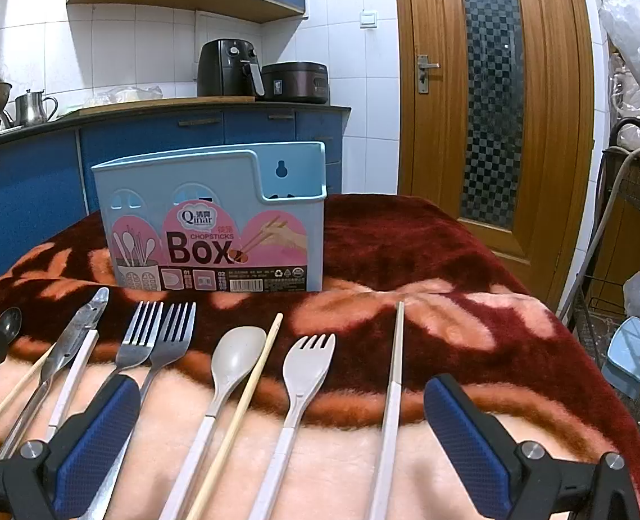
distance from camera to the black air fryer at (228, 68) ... 45.4 inches
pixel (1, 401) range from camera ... 4.9 inches
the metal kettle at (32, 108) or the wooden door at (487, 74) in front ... the metal kettle
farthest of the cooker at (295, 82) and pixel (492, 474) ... the cooker at (295, 82)
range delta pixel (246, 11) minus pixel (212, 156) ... 44.1 inches
